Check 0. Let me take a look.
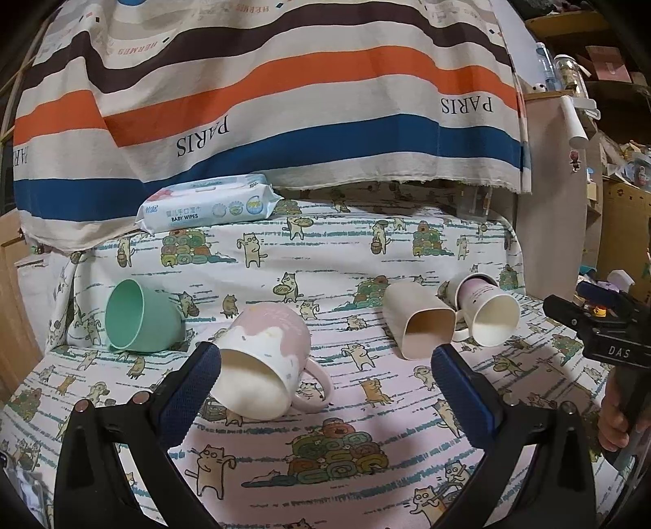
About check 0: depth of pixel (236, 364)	20 cm
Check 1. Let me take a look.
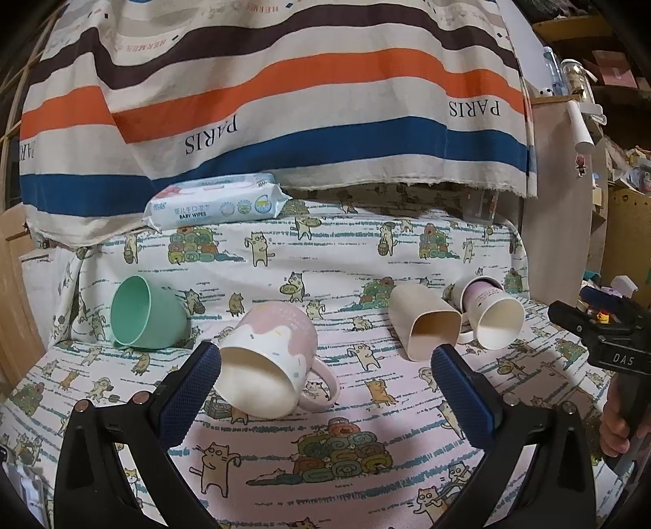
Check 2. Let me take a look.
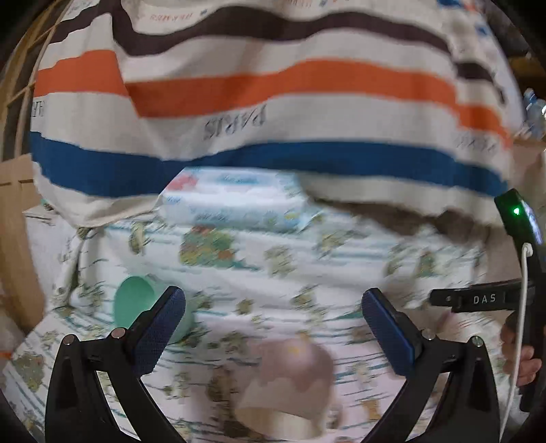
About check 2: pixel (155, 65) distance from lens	20 cm
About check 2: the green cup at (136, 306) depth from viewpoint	22 cm
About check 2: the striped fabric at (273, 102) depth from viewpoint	29 cm
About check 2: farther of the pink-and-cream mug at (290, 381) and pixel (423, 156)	Pixel (423, 156)
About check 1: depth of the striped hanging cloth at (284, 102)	34 cm
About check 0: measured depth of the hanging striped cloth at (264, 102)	33 cm
